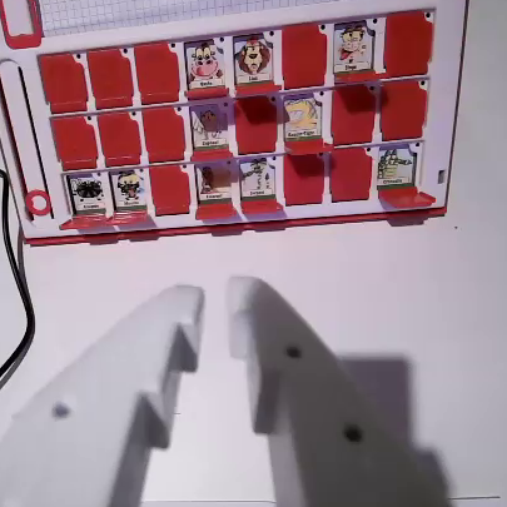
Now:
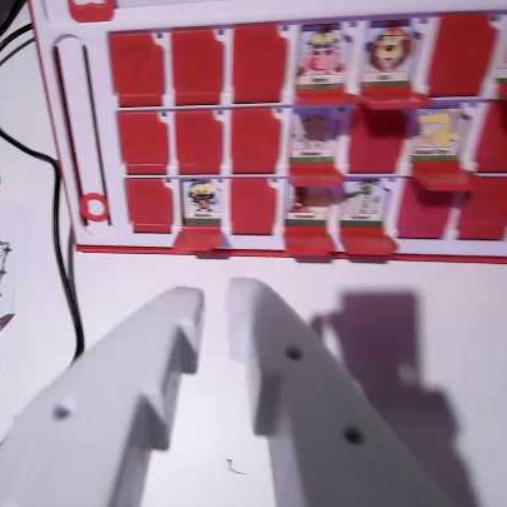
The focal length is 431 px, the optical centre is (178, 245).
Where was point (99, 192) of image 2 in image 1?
[41, 188]
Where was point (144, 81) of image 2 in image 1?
[70, 92]
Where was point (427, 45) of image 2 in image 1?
[277, 51]
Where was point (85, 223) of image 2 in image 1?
[31, 218]
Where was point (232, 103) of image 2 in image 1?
[141, 104]
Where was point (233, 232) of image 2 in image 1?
[157, 214]
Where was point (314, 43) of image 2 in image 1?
[197, 56]
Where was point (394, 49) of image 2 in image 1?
[256, 56]
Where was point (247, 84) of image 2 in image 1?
[151, 89]
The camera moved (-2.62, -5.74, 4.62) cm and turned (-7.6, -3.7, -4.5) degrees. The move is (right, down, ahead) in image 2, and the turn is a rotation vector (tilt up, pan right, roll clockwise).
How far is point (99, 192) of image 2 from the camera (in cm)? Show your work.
In image 1: (41, 188)
Lens distortion: small
Corrected for the turn = (41, 188) rotated by (7.6, 3.7, 4.5) degrees = (75, 120)
Parallax in y = 120 − 192 = -72 px
Pixels from centre = 120 − 245 = -125 px
Depth = (focal length × move down − pixels from centre × move ahead) ÷ parallax = (431 × (-5.74) − (-125) × 4.62) ÷ (-72) = (-2473.94 − (-577.5)) ÷ (-72) = -1896.44 ÷ (-72) = 26.3 cm
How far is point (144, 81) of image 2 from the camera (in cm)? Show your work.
In image 1: (70, 92)
Lens distortion: small
Corrected for the turn = (70, 92) rotated by (7.6, 3.7, 4.5) degrees = (109, 19)
Parallax in y = 19 − 81 = -62 px
Pixels from centre = 19 − 245 = -226 px
Depth = (focal length × move down − pixels from centre × move ahead) ÷ parallax = (431 × (-5.74) − (-226) × 4.62) ÷ (-62) = (-2473.94 − (-1044.12)) ÷ (-62) = -1429.82 ÷ (-62) = 23.1 cm
